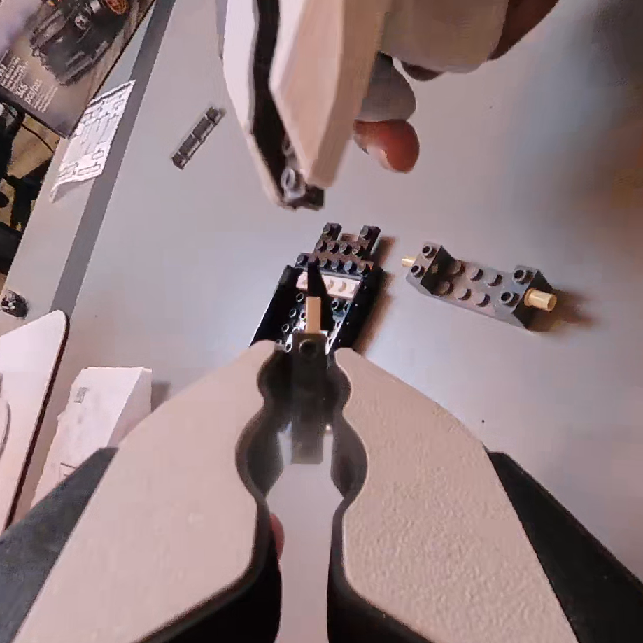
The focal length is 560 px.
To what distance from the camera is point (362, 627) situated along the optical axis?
0.210 ft

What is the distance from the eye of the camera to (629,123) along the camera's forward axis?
0.201 meters

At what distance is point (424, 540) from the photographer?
0.245 feet

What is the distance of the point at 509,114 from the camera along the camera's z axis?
0.237m

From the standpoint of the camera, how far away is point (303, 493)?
0.710 feet

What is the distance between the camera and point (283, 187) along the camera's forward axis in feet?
0.464

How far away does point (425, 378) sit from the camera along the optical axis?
0.205 m
